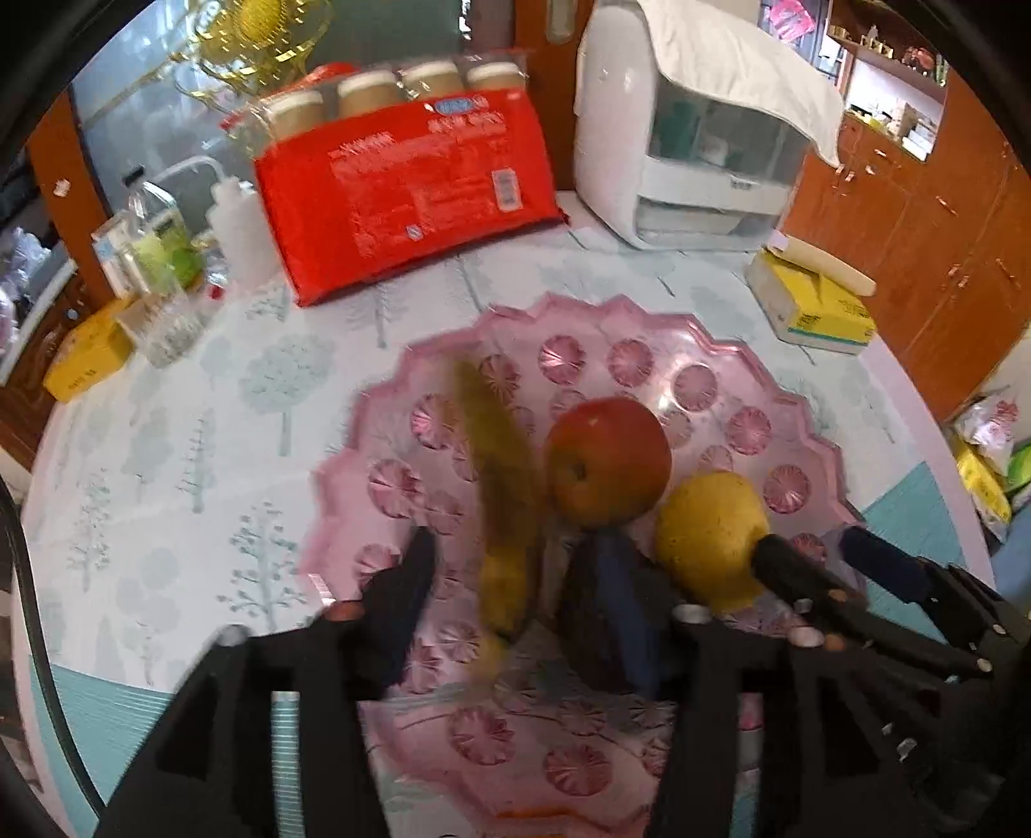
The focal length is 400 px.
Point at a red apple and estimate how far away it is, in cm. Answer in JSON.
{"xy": [609, 461], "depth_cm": 17.7}
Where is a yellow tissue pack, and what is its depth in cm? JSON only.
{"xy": [819, 310], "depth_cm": 27.9}
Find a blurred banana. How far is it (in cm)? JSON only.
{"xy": [503, 503], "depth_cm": 18.4}
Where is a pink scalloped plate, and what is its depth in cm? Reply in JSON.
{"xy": [645, 316], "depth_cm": 22.6}
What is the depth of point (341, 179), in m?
0.254
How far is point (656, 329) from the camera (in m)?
0.227
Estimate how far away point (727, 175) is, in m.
0.287
